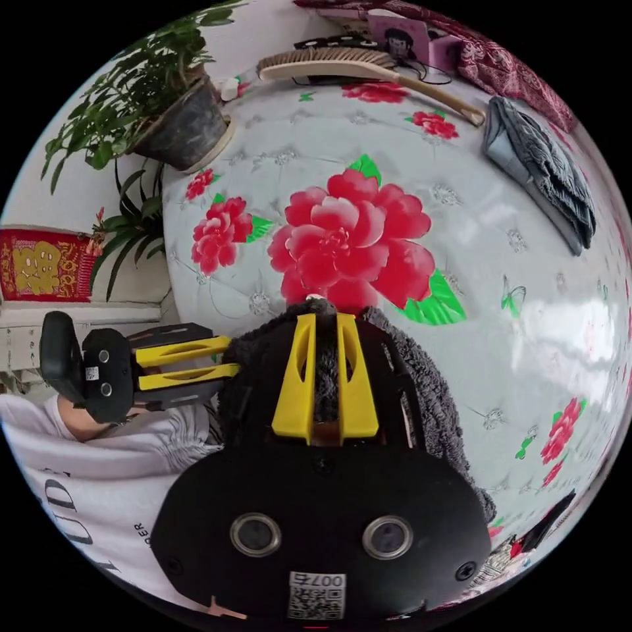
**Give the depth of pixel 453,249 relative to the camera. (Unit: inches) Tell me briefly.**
Close to 7.4 inches.

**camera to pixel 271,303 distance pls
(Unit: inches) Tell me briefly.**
9.9 inches from the camera.

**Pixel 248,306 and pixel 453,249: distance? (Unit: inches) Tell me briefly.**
roughly 11.6 inches

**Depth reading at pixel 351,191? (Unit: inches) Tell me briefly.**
8.5 inches from the camera.

